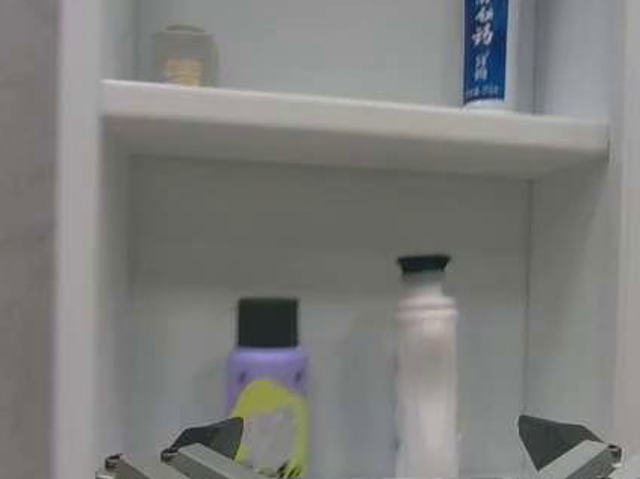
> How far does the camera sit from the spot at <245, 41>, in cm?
36.6 centimetres.
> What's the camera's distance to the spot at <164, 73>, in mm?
325 millimetres.
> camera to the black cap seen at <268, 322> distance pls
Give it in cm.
30.9 centimetres.
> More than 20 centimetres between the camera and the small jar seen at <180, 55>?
Yes.
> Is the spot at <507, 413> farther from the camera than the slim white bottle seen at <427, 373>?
Yes.
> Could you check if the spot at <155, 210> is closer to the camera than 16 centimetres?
No.
